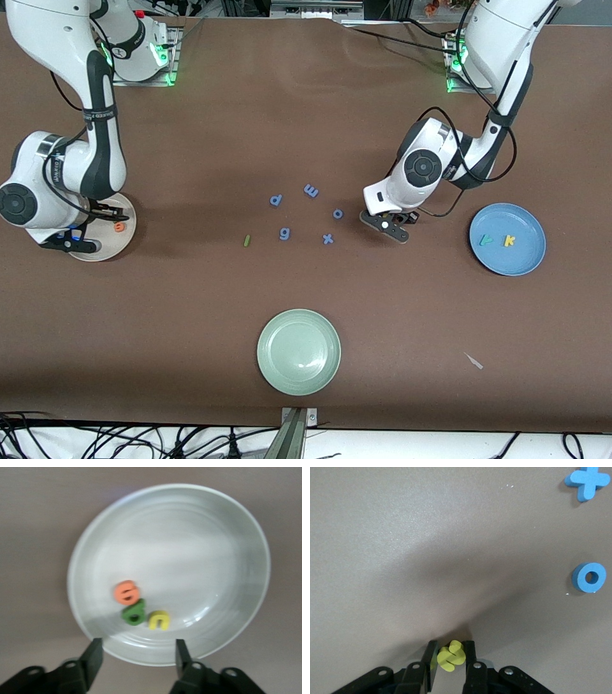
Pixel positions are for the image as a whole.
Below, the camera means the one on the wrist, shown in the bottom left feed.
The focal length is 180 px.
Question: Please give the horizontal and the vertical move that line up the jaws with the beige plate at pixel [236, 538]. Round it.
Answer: 0.09 m right and 0.10 m up

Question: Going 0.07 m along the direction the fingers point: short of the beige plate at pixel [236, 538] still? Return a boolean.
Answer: false

